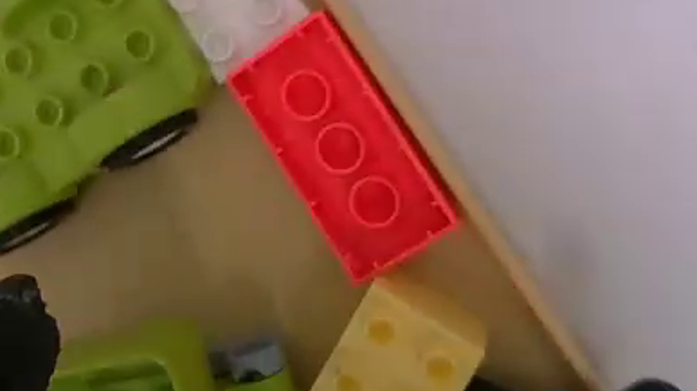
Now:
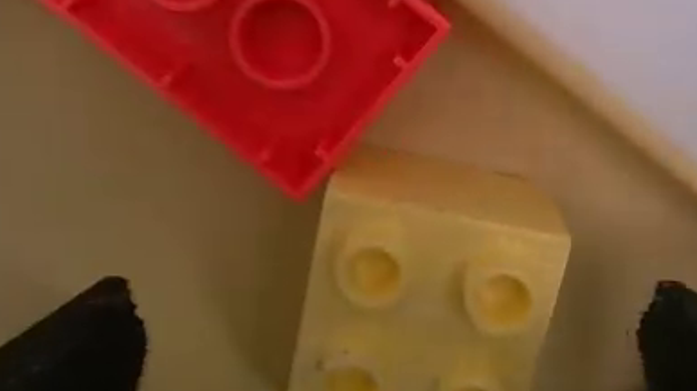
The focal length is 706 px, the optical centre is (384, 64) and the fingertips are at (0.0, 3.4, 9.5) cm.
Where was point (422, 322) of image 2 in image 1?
[396, 366]
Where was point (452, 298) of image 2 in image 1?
[415, 359]
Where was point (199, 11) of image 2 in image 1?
[339, 175]
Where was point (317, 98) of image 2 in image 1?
[383, 236]
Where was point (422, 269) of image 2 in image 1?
[404, 339]
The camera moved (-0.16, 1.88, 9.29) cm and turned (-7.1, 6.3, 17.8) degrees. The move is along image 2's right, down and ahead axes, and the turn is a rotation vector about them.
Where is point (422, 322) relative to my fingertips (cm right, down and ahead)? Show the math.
Match in image 1: (396, 366)
Lens distortion: small
With the camera's turn undone = (396, 366) rotated by (7.1, -6.3, -17.8) degrees = (395, 262)
Parallax in y = 262 − 322 = -60 px
Pixels from centre = 262 − 64 = 198 px
Depth = (focal length × move down − pixels from centre × move ahead) / parallax = (706 × 1.88 − 198 × 9.29) / (-60) = (1327.28 − 1839.42) / (-60) = -512.14 / (-60) = 8.5 cm
Right of the camera = (x − centre x) × depth / focal length = (422 − 384) × 8.5 / 706 = 0.5 cm
Down from the camera = (y − centre y) × depth / focal length = (322 − 64) × 8.5 / 706 = 3.1 cm
From the fingertips = (right, down, depth) − fingertips = (0.5, 3.1, 8.5) − (0.0, 3.4, 9.5) = (0.5, -0.3, -1.0) cm
Would the fingertips close on that exact spot? yes
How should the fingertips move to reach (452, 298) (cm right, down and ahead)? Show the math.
Match in image 1: (415, 359)
Lens distortion: small
With the camera's turn undone = (415, 359) rotated by (7.1, -6.3, -17.8) degrees = (410, 250)
Parallax in y = 250 − 298 = -48 px
Pixels from centre = 250 − 64 = 186 px
Depth = (focal length × move down − pixels from centre × move ahead) / parallax = (706 × 1.88 − 186 × 9.29) / (-48) = (1327.28 − 1727.94) / (-48) = -400.66 / (-48) = 8.3 cm
Right of the camera = (x − centre x) × depth / focal length = (452 − 384) × 8.3 / 706 = 0.8 cm
Down from the camera = (y − centre y) × depth / focal length = (298 − 64) × 8.3 / 706 = 2.8 cm
From the fingertips = (right, down, depth) − fingertips = (0.8, 2.8, 8.3) − (0.0, 3.4, 9.5) = (0.8, -0.6, -1.2) cm
Would the fingertips close on that exact spot? maybe
